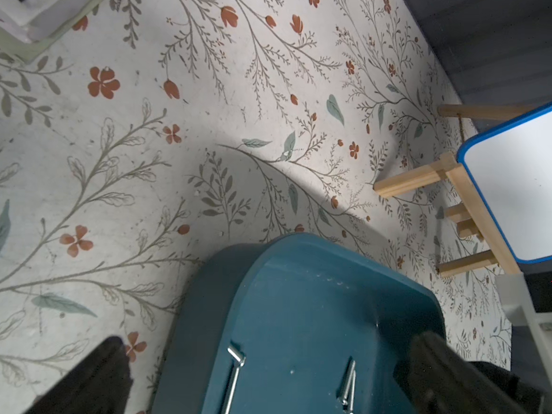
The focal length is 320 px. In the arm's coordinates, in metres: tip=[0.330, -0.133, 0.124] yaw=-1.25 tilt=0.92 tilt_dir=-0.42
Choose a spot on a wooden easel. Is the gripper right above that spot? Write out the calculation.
Wooden easel: at (470, 215)
Going straight down, the gripper lands at: (136, 294)
Gap right in the image ≈ 0.283 m
Gap up in the image ≈ 0.044 m
Image right, in the arm's axes = (cos(yaw), sin(yaw)) = (cos(-1.25), sin(-1.25)) = (0.315, -0.949)
Image up, in the arm's axes = (-sin(yaw), cos(yaw)) = (0.949, 0.315)
Move = gap right × image right + gap up × image up = 0.283 × (0.315, -0.949) + 0.044 × (0.949, 0.315) = (0.131, -0.255) m
Goal = tip + move = (0.330, -0.133) + (0.131, -0.255) = (0.461, -0.388) m
Distance to move = √(0.131² + (-0.255)²) = 0.287 m
Lined up (within 0.02 m)? 0.287 ≥ 0.02, so no
